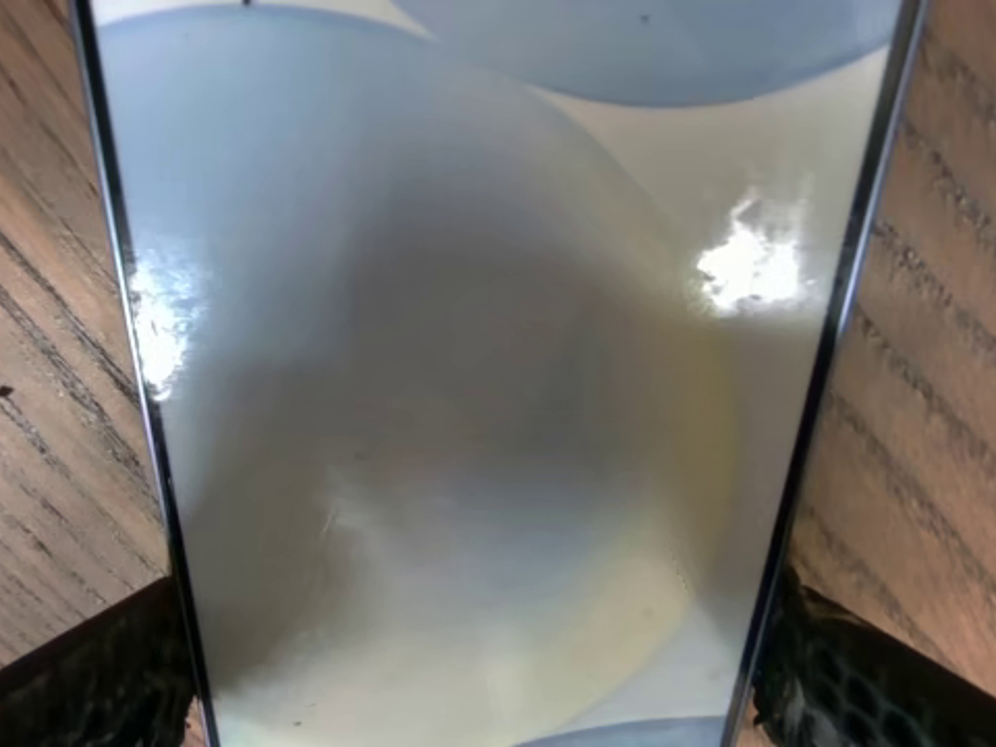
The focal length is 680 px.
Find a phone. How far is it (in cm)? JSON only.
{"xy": [490, 214], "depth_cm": 6.9}
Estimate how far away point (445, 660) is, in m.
0.089
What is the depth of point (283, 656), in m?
0.089
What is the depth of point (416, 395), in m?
0.076
